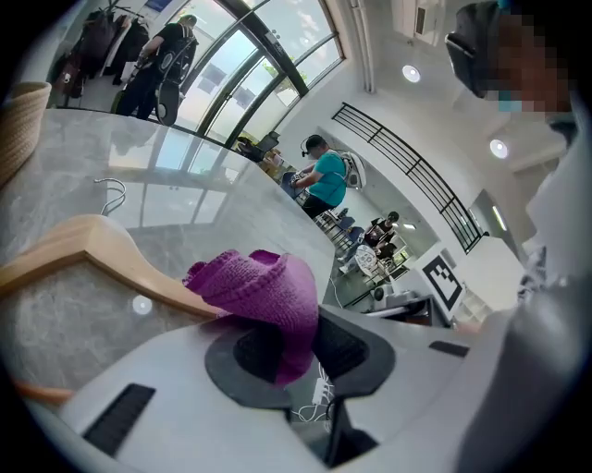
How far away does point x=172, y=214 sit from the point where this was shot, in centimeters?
15.4
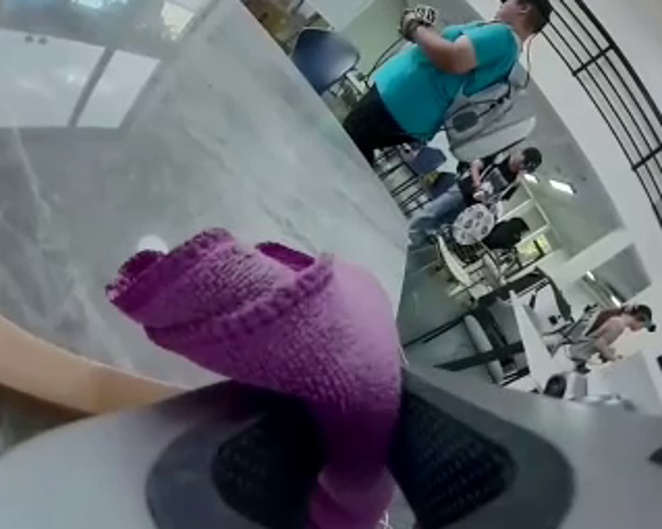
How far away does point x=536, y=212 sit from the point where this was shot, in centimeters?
545.2
